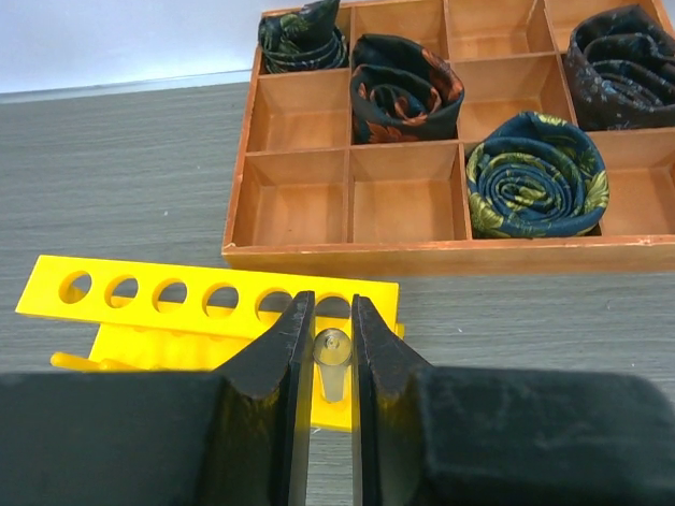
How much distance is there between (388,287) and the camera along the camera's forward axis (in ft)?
0.73

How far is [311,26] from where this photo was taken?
34.3cm

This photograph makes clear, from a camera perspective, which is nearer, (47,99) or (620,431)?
(620,431)

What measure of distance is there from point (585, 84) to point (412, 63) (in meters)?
0.12

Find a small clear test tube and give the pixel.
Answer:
(333, 357)

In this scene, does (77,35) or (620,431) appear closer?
(620,431)

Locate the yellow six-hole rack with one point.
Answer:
[217,292]

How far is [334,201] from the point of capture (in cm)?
35.7

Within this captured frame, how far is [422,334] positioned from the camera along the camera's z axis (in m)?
0.30

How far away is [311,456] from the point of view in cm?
27.8

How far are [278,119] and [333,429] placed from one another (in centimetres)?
28.0

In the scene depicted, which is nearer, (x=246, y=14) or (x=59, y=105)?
(x=246, y=14)

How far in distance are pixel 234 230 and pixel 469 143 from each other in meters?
0.18

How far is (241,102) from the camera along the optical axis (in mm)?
426

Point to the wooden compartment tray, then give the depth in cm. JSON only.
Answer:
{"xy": [454, 201], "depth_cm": 32.9}

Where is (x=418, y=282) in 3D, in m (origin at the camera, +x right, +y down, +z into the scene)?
(0.061, 0.022, 0.320)

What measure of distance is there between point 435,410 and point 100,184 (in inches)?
17.61

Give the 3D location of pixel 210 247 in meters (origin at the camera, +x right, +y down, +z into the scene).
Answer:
(-0.108, -0.005, 0.358)

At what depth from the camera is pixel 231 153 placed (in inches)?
15.71

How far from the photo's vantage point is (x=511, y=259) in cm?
28.7
